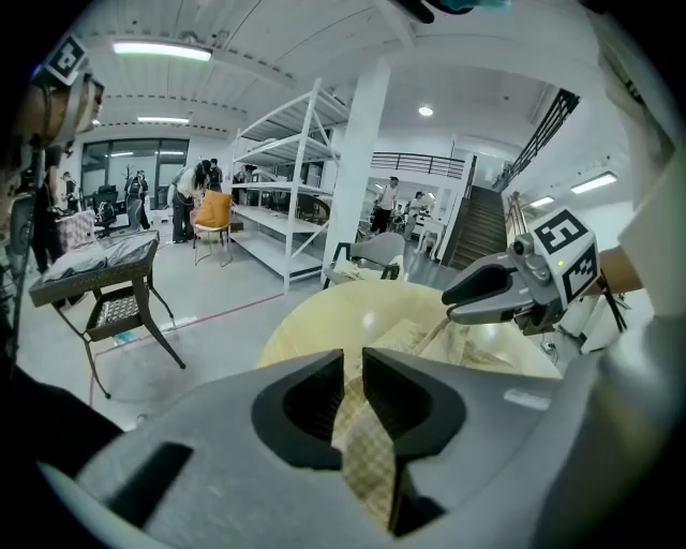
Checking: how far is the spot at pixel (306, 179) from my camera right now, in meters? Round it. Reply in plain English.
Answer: Looking through the camera, the spot at pixel (306, 179) is about 6.57 m away.
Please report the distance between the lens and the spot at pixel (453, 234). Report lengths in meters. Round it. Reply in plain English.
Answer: Along the camera's viewing axis, the spot at pixel (453, 234) is 2.53 m out.
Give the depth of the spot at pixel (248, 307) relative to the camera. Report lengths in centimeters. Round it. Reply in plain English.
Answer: The spot at pixel (248, 307) is at a depth of 123 cm.
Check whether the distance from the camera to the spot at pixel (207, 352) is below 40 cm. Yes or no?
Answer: no
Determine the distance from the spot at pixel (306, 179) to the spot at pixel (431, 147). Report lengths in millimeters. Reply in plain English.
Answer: Going straight from the spot at pixel (306, 179) to the spot at pixel (431, 147) covers 5570 mm.
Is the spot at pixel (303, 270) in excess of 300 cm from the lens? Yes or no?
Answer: no
